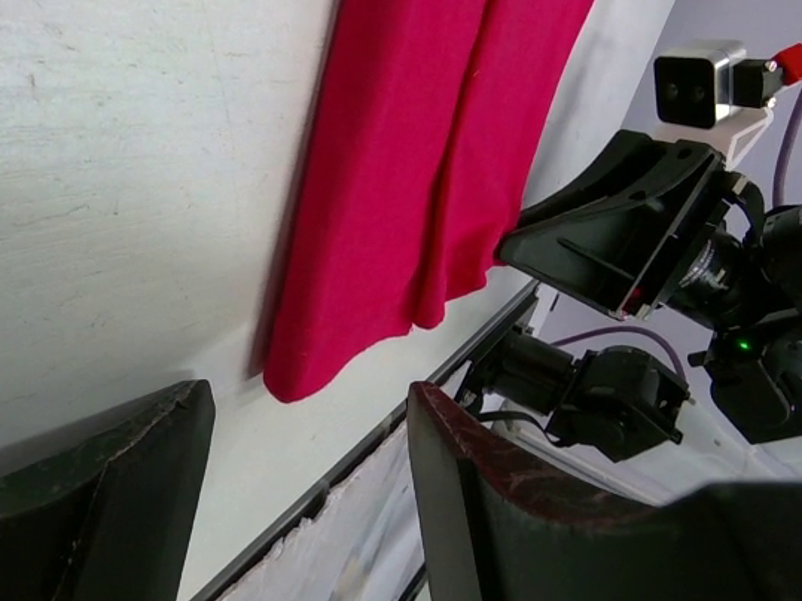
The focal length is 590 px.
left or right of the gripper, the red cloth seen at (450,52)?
Right.

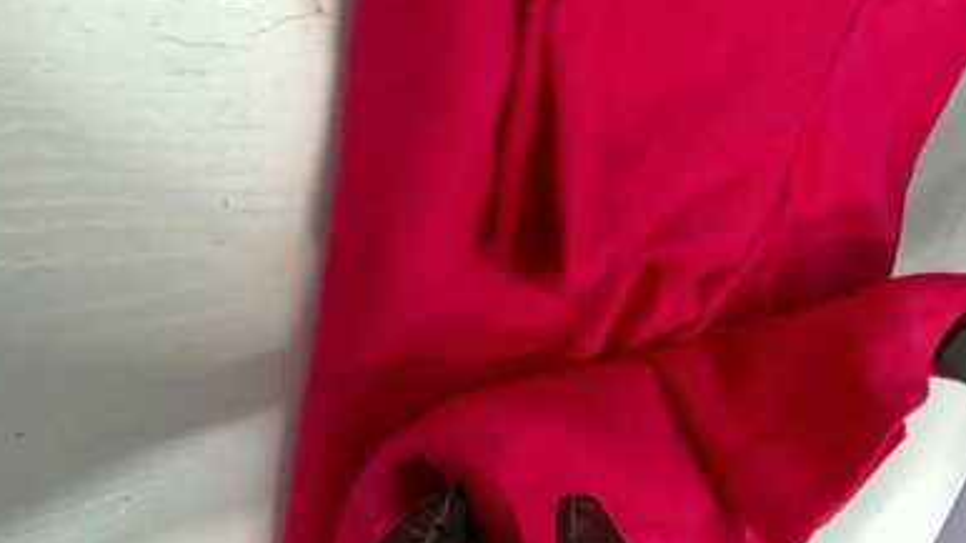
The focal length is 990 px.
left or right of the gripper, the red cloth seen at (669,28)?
Right.

